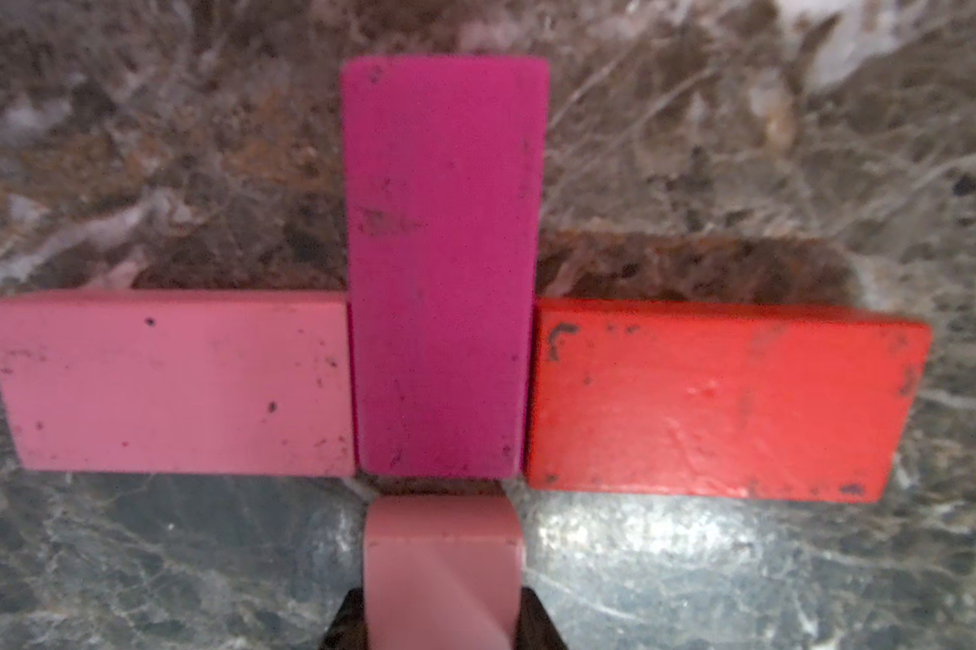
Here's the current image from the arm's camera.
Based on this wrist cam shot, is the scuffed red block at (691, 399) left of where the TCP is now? no
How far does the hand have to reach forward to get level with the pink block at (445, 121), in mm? Counting only the direction the gripper points, the pink block at (445, 121) is ahead of the jaw tips by 6 millimetres.
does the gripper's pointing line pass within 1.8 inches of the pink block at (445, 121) no
